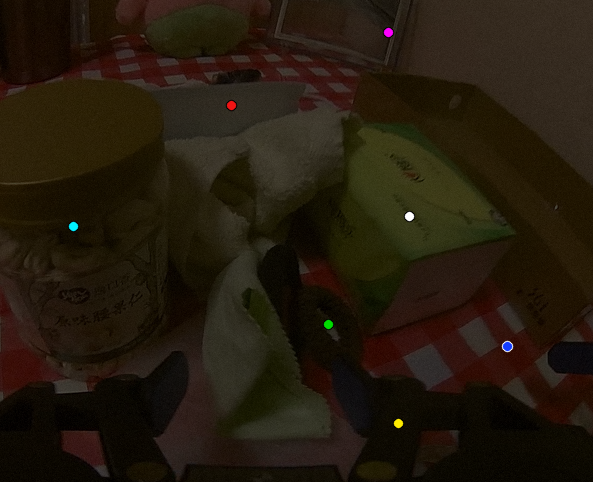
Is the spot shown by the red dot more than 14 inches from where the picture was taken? no
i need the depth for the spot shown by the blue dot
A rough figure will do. about 10 inches
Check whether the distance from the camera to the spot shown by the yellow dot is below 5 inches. yes
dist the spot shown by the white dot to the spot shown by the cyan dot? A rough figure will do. about 7 inches
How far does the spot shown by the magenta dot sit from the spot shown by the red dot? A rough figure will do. about 18 inches
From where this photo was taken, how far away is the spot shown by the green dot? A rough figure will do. about 9 inches
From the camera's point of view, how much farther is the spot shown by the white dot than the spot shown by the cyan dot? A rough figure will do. about 3 inches
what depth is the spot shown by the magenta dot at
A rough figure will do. about 22 inches
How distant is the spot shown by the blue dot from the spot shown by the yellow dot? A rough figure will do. about 9 inches
